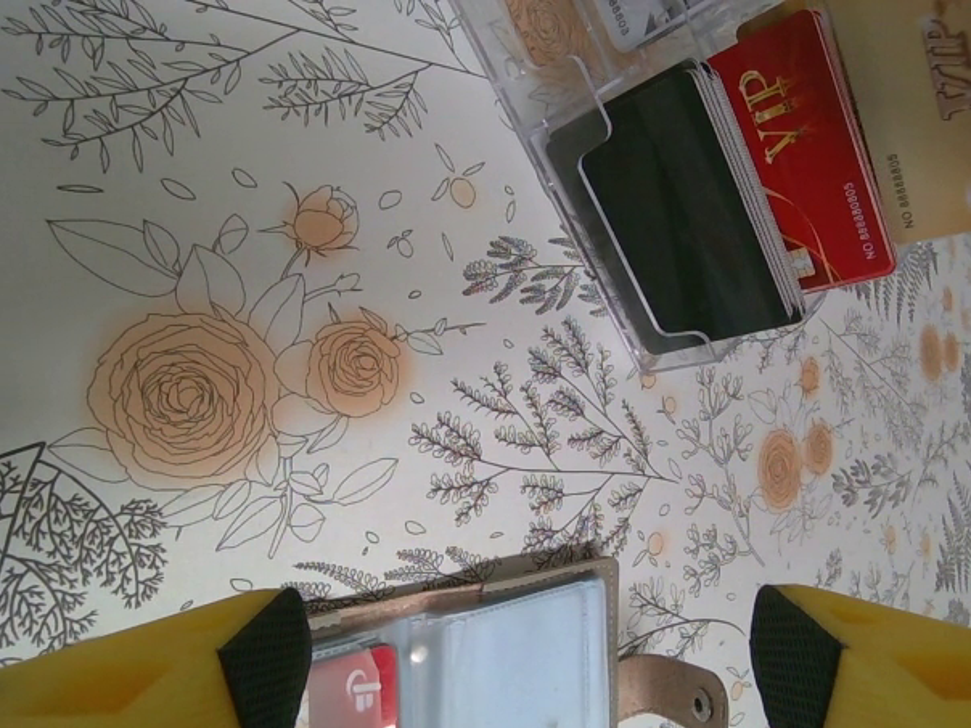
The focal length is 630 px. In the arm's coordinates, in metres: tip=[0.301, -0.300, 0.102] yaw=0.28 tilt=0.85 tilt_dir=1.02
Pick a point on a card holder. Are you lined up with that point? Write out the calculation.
Card holder: at (528, 642)
Spot straight below the gripper: (310, 545)
Error right in the image ≈ 0.063 m
Error up in the image ≈ -0.036 m
Image right, in the arm's axes = (cos(yaw), sin(yaw)) = (cos(0.28), sin(0.28)) = (0.961, 0.276)
Image up, in the arm's axes = (-sin(yaw), cos(yaw)) = (-0.276, 0.961)
Move = error right × image right + error up × image up = 0.063 × (0.961, 0.276) + (-0.036) × (-0.276, 0.961) = (0.070, -0.017) m
Target = tip + move = (0.301, -0.300) + (0.070, -0.017) = (0.371, -0.317) m
Distance to move = √(0.070² + (-0.017)²) = 0.072 m
Lined up (within 0.02 m)? 0.072 ≥ 0.02, so no
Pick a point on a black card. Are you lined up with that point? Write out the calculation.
Black card: at (680, 225)
Spot straight below the gripper: (310, 545)
Error right in the image ≈ 0.105 m
Error up in the image ≈ 0.094 m
Image right, in the arm's axes = (cos(yaw), sin(yaw)) = (cos(0.28), sin(0.28)) = (0.961, 0.276)
Image up, in the arm's axes = (-sin(yaw), cos(yaw)) = (-0.276, 0.961)
Move = error right × image right + error up × image up = 0.105 × (0.961, 0.276) + 0.094 × (-0.276, 0.961) = (0.075, 0.119) m
Target = tip + move = (0.301, -0.300) + (0.075, 0.119) = (0.376, -0.181) m
Distance to move = √(0.075² + 0.119²) = 0.141 m
Lined up (within 0.02 m)? 0.141 ≥ 0.02, so no
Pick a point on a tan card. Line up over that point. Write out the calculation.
Tan card: at (962, 113)
Spot straight below the gripper: (310, 545)
Error right in the image ≈ 0.159 m
Error up in the image ≈ 0.122 m
Image right, in the arm's axes = (cos(yaw), sin(yaw)) = (cos(0.28), sin(0.28)) = (0.961, 0.276)
Image up, in the arm's axes = (-sin(yaw), cos(yaw)) = (-0.276, 0.961)
Move = error right × image right + error up × image up = 0.159 × (0.961, 0.276) + 0.122 × (-0.276, 0.961) = (0.119, 0.161) m
Target = tip + move = (0.301, -0.300) + (0.119, 0.161) = (0.420, -0.139) m
Distance to move = √(0.119² + 0.161²) = 0.200 m
Lined up already (within 0.02 m)? 0.200 ≥ 0.02, so no
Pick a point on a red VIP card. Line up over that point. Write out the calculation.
Red VIP card: at (809, 153)
Spot straight below the gripper: (310, 545)
Error right in the image ≈ 0.130 m
Error up in the image ≈ 0.113 m
Image right, in the arm's axes = (cos(yaw), sin(yaw)) = (cos(0.28), sin(0.28)) = (0.961, 0.276)
Image up, in the arm's axes = (-sin(yaw), cos(yaw)) = (-0.276, 0.961)
Move = error right × image right + error up × image up = 0.130 × (0.961, 0.276) + 0.113 × (-0.276, 0.961) = (0.094, 0.144) m
Target = tip + move = (0.301, -0.300) + (0.094, 0.144) = (0.395, -0.156) m
Distance to move = √(0.094² + 0.144²) = 0.172 m
Lined up already (within 0.02 m)? 0.172 ≥ 0.02, so no
